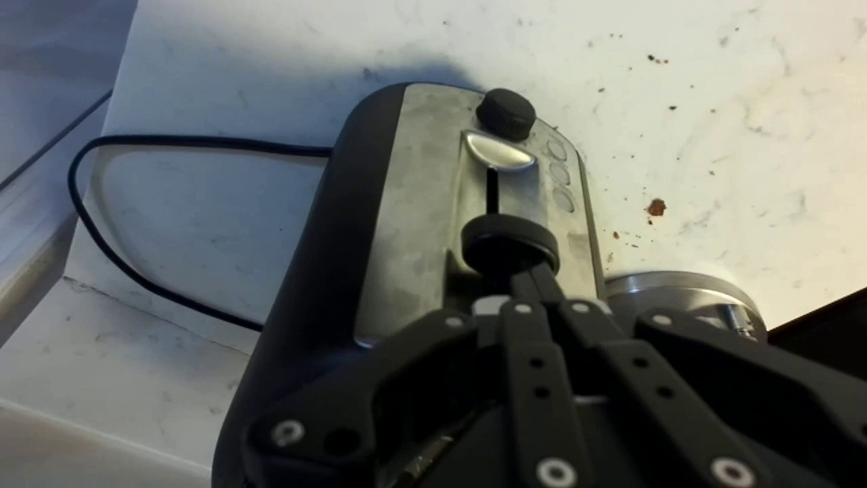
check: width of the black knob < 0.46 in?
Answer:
No.
